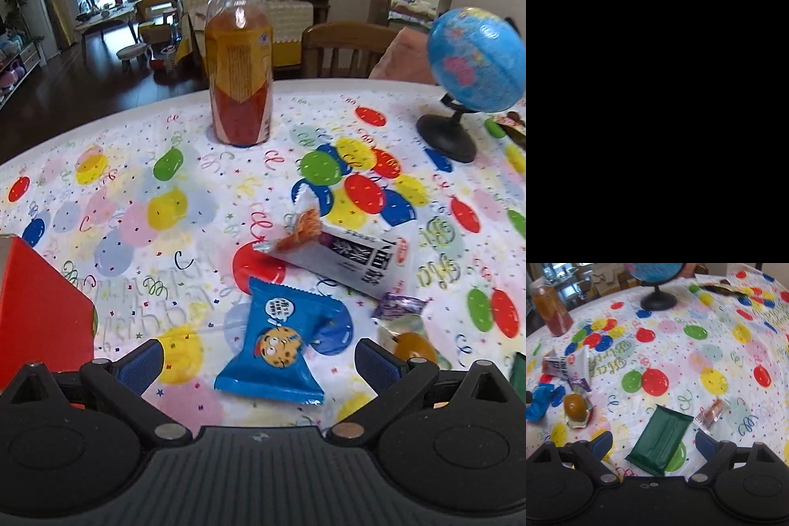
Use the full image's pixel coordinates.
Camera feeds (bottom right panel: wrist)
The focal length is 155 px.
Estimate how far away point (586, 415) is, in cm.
21.2
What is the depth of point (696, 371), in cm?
23.5
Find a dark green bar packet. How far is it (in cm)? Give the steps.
Pixel: (661, 438)
Endpoints: (643, 430), (677, 448)
Apparent size = √((677 - 643)² + (448 - 430)²) = 38 px
Physical size ≈ 4.9 cm
Depth = focal length · physical size / apparent size = 155 · 4.9 / 38 = 20.0 cm
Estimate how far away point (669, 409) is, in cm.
20.4
